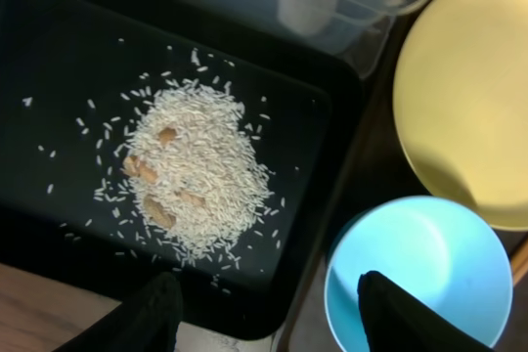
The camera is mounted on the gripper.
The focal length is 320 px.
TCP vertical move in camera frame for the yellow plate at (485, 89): Up.
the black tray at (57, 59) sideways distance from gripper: 148 millimetres left.
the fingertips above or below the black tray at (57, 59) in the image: Below.
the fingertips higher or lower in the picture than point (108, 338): Higher.
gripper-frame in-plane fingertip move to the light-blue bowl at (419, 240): 115 millimetres right, then 75 millimetres down.
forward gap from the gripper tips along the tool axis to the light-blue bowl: 122 millimetres.
